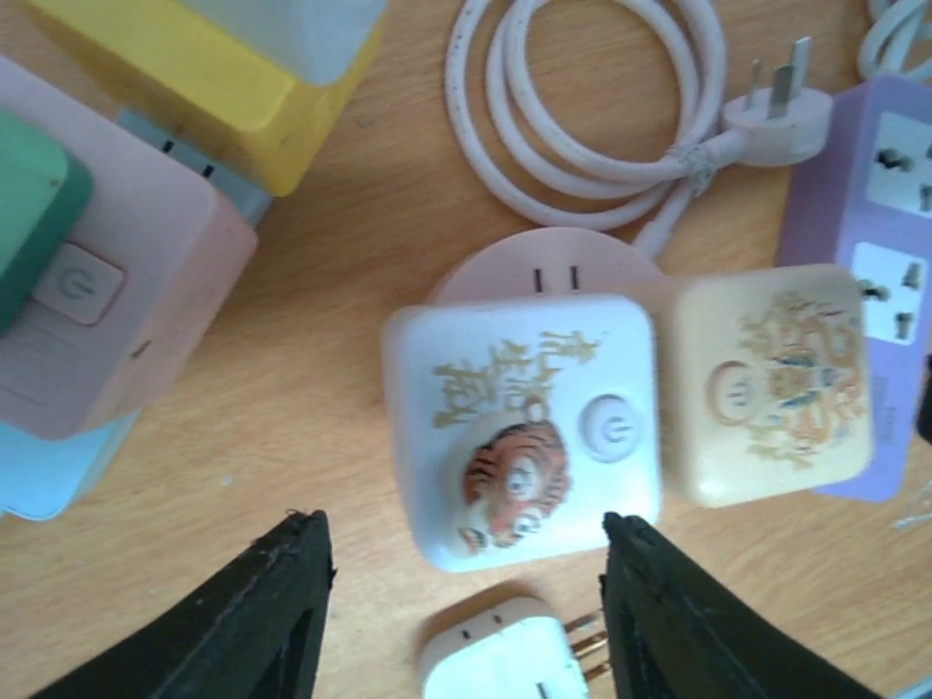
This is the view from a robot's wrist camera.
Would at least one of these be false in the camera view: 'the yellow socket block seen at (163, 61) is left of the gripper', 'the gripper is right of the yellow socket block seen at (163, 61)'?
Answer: No
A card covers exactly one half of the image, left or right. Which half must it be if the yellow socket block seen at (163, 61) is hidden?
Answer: Left
